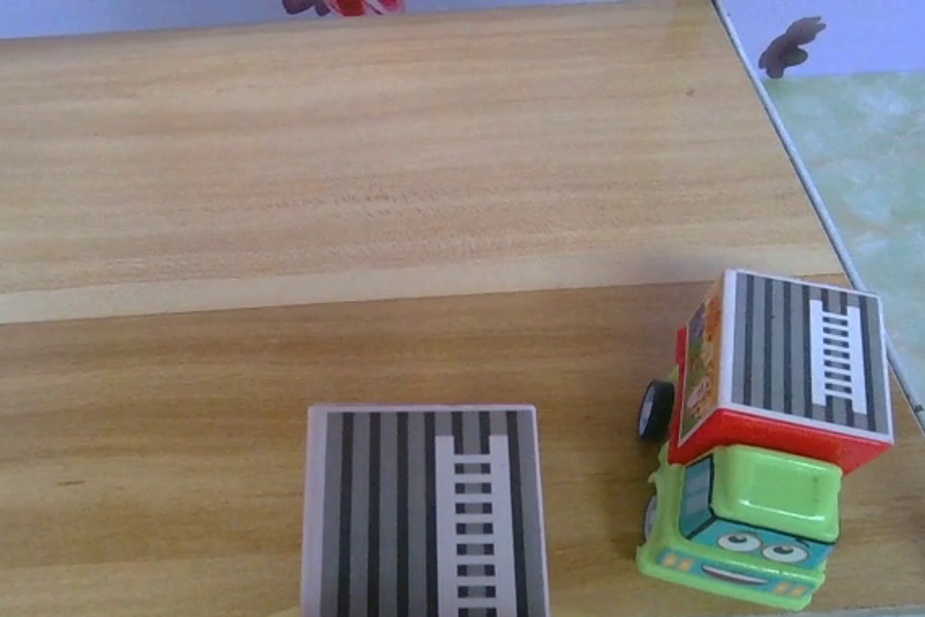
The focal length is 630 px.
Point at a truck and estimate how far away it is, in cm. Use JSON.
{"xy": [771, 405], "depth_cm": 9.8}
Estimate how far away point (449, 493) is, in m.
0.07
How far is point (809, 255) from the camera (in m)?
0.16
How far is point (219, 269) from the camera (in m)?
0.16
